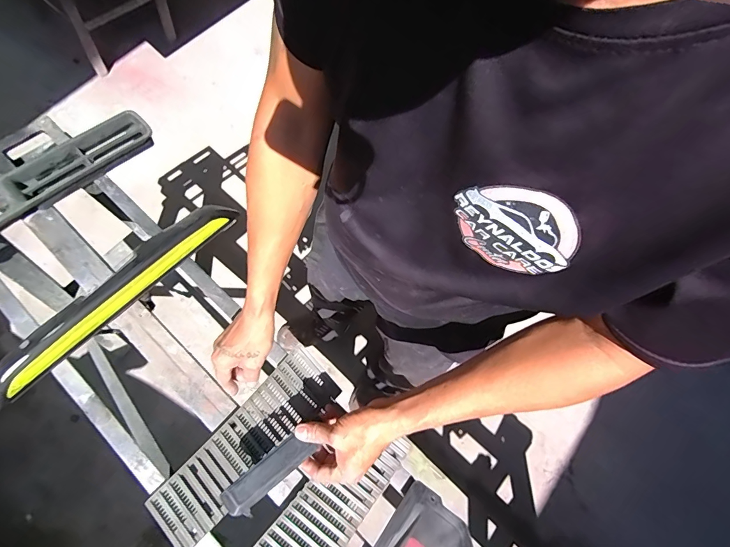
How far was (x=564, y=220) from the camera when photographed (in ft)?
0.752

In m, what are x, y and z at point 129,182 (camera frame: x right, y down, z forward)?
(-0.969, -0.375, 1.495)

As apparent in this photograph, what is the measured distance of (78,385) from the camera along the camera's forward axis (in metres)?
0.545

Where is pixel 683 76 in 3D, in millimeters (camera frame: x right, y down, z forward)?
(128, -80, 161)

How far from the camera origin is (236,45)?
1.849 metres

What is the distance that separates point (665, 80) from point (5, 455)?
71.50 inches

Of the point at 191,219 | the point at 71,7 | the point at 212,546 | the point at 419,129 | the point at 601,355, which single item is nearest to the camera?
the point at 419,129

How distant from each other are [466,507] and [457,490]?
0.175 ft

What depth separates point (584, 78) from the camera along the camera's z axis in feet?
0.575

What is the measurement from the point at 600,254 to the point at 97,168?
78.4 cm

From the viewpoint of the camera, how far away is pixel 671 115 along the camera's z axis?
6.77 inches

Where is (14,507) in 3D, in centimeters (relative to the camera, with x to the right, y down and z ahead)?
(-109.4, 73.1, 110.9)

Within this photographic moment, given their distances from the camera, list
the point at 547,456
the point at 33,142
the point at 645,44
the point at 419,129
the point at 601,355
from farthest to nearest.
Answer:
the point at 547,456, the point at 33,142, the point at 601,355, the point at 419,129, the point at 645,44

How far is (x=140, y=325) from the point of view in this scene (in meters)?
0.594

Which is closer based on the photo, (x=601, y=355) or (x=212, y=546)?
(x=601, y=355)

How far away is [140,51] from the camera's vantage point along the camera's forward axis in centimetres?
175.5

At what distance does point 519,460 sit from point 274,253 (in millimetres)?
1276

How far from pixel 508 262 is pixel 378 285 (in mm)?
171

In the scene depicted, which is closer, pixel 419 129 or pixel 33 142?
pixel 419 129

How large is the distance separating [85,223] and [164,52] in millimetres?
952

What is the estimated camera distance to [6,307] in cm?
57.5

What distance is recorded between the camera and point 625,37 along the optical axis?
0.158 metres

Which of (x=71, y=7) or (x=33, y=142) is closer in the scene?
(x=33, y=142)
